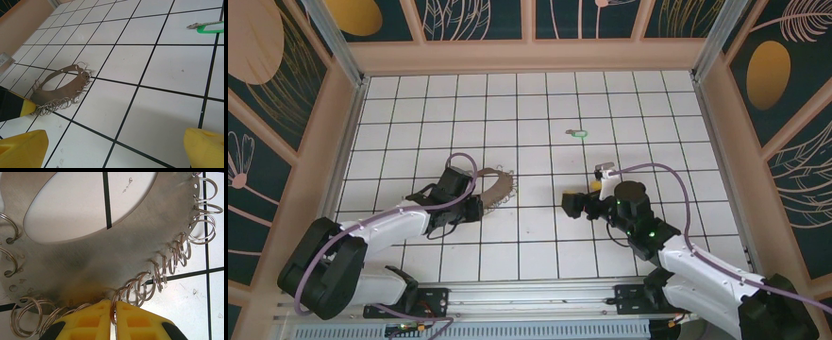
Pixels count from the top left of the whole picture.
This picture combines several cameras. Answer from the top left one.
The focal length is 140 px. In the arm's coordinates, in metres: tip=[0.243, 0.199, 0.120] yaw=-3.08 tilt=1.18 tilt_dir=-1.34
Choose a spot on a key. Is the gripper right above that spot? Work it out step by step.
Key: at (206, 27)
Going straight down, the gripper lands at: (149, 164)
Offset right in the image ≈ 0.142 m
Offset up in the image ≈ 0.203 m
Image right, in the arm's axes = (cos(yaw), sin(yaw)) = (cos(-3.08), sin(-3.08)) = (-0.998, -0.062)
Image up, in the arm's axes = (-sin(yaw), cos(yaw)) = (0.062, -0.998)
Move = offset right × image right + offset up × image up = 0.142 × (-0.998, -0.062) + 0.203 × (0.062, -0.998) = (-0.129, -0.211) m
New position = tip + move = (0.243, 0.199) + (-0.129, -0.211) = (0.114, -0.012) m
Distance to move = √((-0.129)² + (-0.211)²) = 0.247 m
Lined up (within 0.02 m)? 0.247 ≥ 0.02, so no
